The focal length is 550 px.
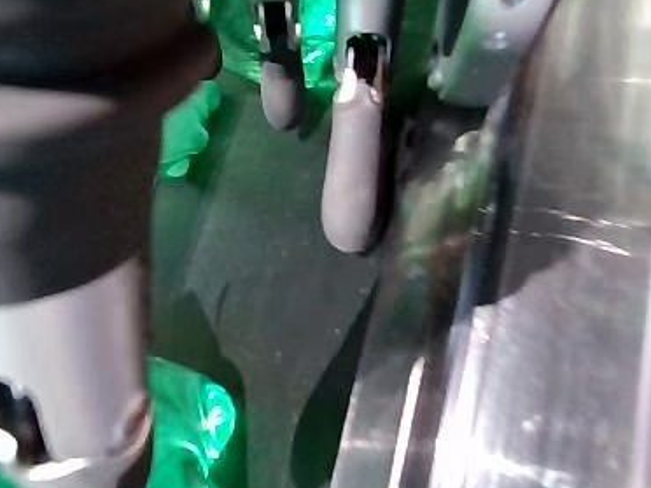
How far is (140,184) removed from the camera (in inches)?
2.47

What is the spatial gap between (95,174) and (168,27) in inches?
0.68

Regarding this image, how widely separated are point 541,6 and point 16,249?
0.318 feet

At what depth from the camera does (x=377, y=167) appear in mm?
139

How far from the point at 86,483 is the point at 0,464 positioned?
1.2cm

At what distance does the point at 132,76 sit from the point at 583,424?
121 mm

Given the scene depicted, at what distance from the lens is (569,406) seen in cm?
13.0

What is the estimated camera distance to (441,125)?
13.9 cm

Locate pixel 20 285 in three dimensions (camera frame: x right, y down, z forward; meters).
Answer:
(-0.034, 0.005, 0.060)

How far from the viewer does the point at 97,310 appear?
0.067m

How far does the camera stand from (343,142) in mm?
142

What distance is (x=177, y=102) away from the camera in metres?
0.060

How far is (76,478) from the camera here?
0.080m

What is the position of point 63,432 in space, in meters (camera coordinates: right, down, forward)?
(-0.035, 0.025, 0.074)

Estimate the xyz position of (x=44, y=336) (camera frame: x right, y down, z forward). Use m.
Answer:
(-0.034, 0.011, 0.065)

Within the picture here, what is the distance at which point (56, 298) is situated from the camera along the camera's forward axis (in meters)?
0.063
